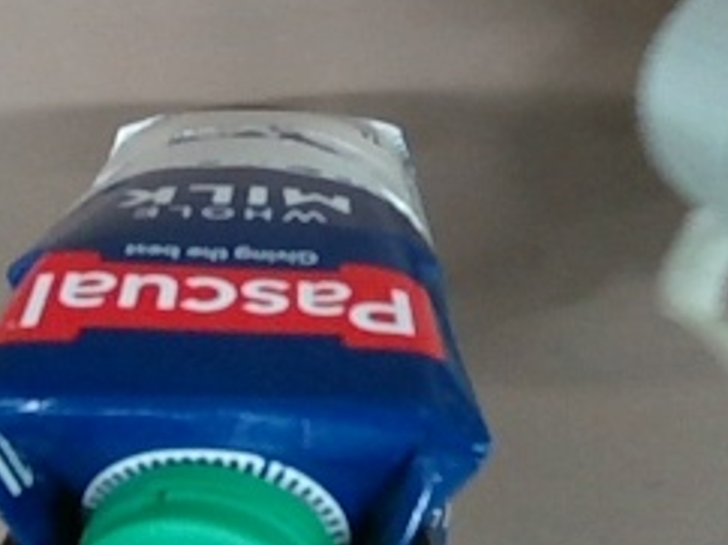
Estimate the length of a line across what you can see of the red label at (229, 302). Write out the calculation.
True size ≈ 5.5 cm
Edges: (15, 295), (436, 310)
Size in pixels = √((436 - 15)² + (310 - 295)²) = 421 px
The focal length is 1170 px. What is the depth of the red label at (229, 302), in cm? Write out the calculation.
Depth = focal length × true size / size in pixels = 1170 × 5.5 / 421 = 15.3 cm
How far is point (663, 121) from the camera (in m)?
0.316
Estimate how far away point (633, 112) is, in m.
0.357
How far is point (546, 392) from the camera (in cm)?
37.8
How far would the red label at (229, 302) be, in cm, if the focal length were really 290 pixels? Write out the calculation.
Depth = focal length × true size / size in pixels = 290 × 5.5 / 421 = 3.8 cm
